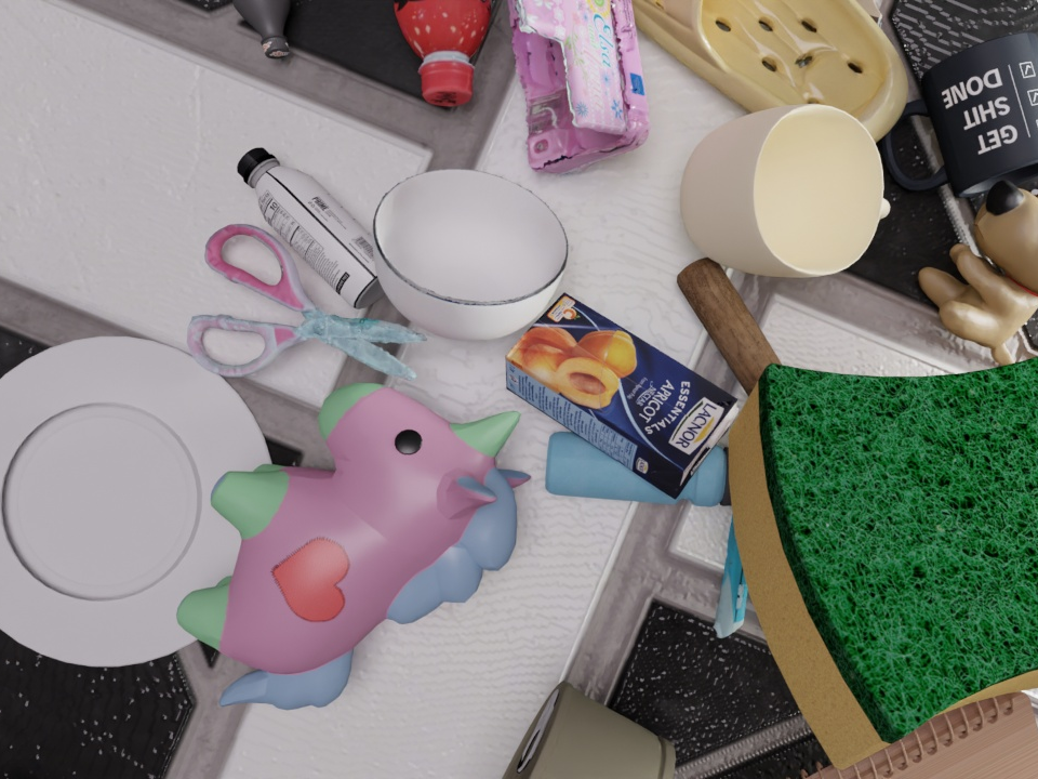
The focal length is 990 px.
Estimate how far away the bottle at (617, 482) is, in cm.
61.7
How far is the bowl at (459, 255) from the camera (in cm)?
59.8
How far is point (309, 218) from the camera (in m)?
0.600
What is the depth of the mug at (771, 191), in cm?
59.8
